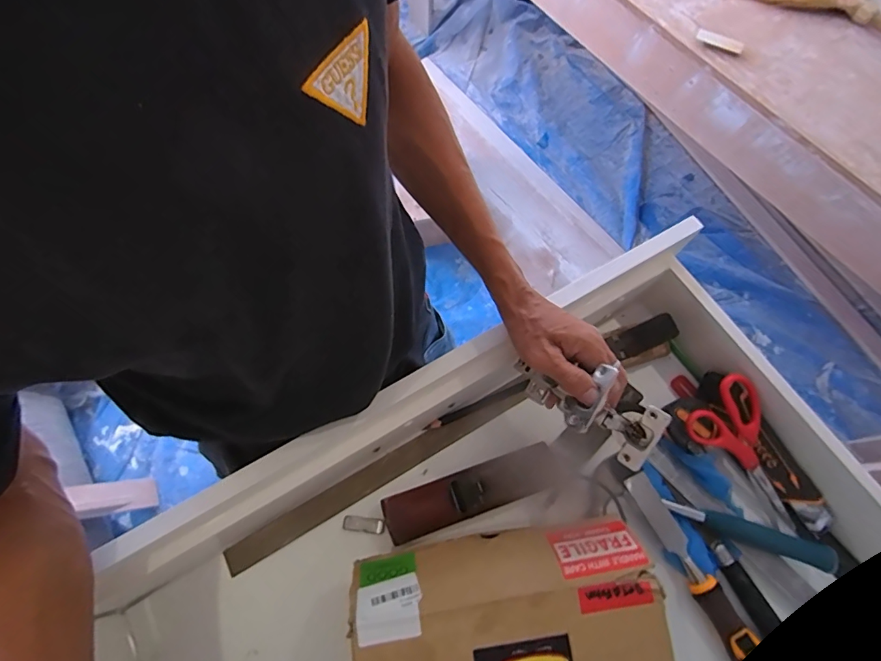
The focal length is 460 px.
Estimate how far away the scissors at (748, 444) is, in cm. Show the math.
Edges: (704, 375), (794, 533)
Physical size across the view ≈ 20.7 cm
Size in pixels = √((794 - 704)² + (533 - 375)²) = 182 px
Distance = focal length · physical size / size in pixels = 460 · 20.7 / 182 = 52.3 cm
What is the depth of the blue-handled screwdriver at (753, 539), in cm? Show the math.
Edges: (662, 502), (838, 563)
Physical size across the view ≈ 20.2 cm
Size in pixels = √((838 - 662)² + (563 - 502)²) = 186 px
Distance = focal length · physical size / size in pixels = 460 · 20.2 / 186 = 50.0 cm
